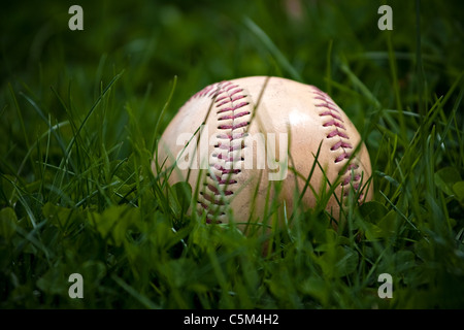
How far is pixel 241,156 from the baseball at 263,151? ~0.7 centimeters
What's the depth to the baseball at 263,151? ~24.7 centimeters
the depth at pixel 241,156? ~24.7 centimeters
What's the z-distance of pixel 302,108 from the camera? ~25.9 centimeters
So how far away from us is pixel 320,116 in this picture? ~25.9 centimeters
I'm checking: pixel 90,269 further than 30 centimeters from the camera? No
